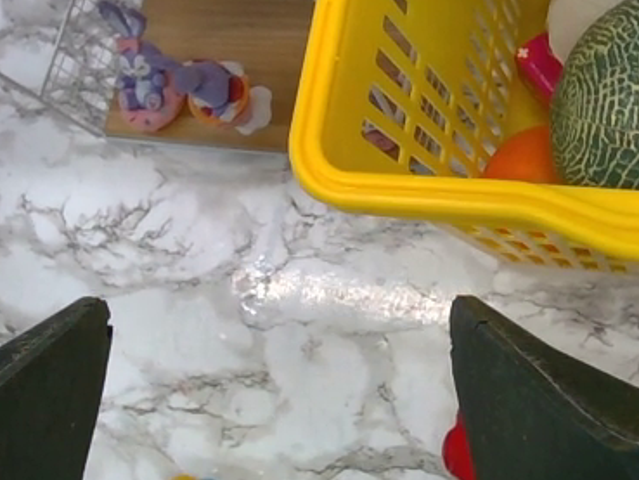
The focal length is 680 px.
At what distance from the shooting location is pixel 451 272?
0.452m

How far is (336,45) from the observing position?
0.794 feet

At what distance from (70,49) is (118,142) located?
0.129 m

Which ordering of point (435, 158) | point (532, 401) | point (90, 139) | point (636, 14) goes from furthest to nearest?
point (90, 139) > point (435, 158) > point (636, 14) > point (532, 401)

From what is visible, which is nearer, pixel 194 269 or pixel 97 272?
pixel 194 269

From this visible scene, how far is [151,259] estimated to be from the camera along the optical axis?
54.7 centimetres

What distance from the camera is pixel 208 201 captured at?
539 mm

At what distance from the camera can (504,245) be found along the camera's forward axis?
1.141ft

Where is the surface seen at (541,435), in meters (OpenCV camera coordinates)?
(0.030, 0.026, 0.093)

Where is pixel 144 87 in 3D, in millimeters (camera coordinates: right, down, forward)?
(-141, -123, 540)

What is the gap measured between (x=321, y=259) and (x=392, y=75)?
21.7 cm

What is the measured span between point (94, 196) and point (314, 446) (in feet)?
0.953

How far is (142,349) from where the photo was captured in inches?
20.81

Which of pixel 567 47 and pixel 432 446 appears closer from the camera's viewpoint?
pixel 567 47

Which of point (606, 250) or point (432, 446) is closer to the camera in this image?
point (606, 250)

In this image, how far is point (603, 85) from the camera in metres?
0.275

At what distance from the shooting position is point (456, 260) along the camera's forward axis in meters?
0.452

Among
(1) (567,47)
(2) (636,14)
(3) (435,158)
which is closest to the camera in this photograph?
(2) (636,14)

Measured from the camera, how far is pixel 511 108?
441 millimetres

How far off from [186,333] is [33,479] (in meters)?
0.416

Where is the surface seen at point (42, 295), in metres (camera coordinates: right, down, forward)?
(-0.240, 0.048, 0.582)

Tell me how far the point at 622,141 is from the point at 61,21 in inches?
22.39

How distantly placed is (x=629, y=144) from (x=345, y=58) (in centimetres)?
11.8
